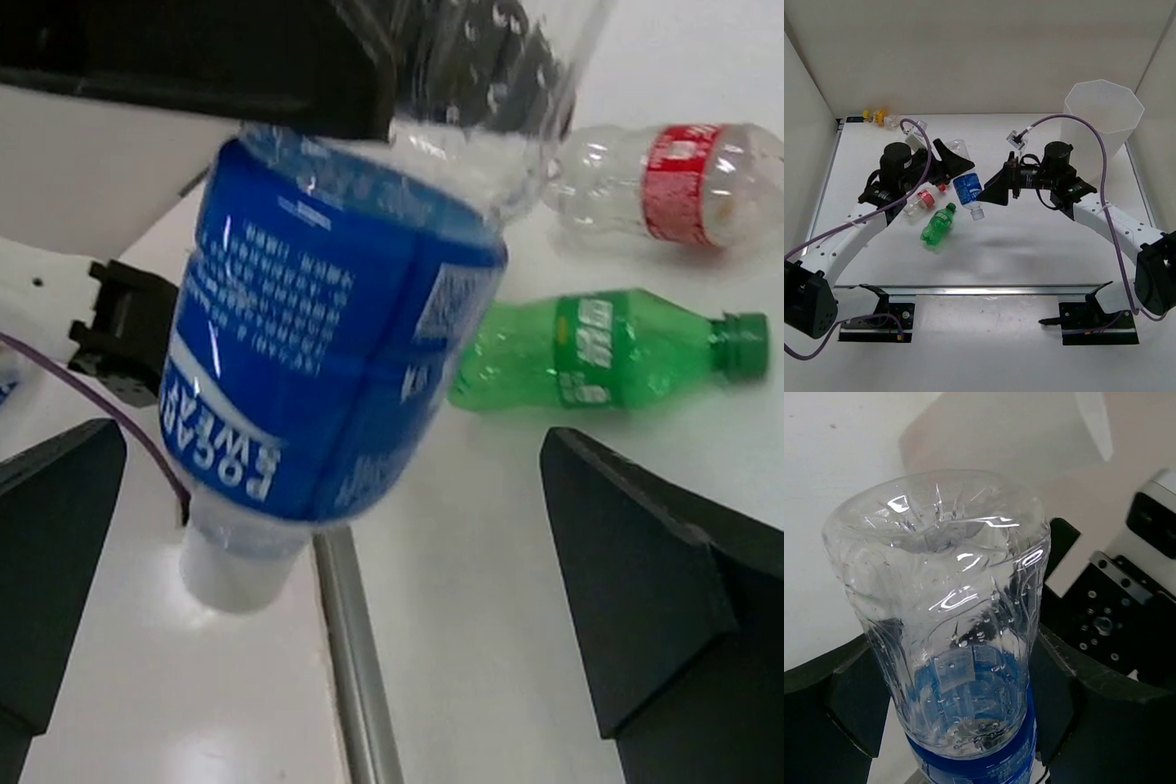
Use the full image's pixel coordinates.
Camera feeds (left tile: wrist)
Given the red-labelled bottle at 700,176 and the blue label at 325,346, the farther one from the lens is the red-labelled bottle.
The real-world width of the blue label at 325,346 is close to 64 mm.
